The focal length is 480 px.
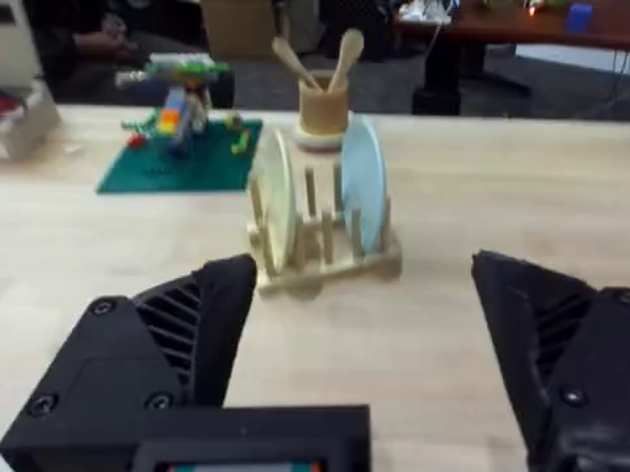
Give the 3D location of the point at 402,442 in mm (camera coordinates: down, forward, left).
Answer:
(135, 312, -57)

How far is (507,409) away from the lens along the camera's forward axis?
32.1 centimetres

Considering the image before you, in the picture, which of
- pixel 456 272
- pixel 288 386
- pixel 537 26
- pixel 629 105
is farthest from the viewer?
pixel 629 105

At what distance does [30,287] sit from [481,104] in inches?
95.87

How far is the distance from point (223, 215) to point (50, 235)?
16.5cm

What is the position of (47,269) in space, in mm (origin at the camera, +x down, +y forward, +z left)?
(30, 459, 239)

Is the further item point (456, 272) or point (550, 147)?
point (550, 147)

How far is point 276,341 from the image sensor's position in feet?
1.244

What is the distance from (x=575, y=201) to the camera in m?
0.486

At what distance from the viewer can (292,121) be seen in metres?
0.650

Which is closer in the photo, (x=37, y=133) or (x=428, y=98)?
(x=37, y=133)

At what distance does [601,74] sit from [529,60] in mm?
426

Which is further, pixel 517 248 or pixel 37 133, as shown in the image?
pixel 37 133

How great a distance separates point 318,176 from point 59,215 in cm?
26.9

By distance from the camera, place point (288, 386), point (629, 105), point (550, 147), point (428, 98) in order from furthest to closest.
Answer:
point (629, 105) > point (428, 98) > point (550, 147) > point (288, 386)

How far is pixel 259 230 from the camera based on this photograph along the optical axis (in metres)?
0.449

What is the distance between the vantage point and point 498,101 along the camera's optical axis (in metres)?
2.485

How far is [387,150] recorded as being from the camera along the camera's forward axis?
0.584 meters

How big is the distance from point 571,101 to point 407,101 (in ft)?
2.880

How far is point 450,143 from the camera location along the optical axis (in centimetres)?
58.7

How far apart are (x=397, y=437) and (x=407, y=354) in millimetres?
65

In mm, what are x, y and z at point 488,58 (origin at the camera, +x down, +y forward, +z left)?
(-1120, 2912, -1092)

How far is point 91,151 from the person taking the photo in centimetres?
61.5
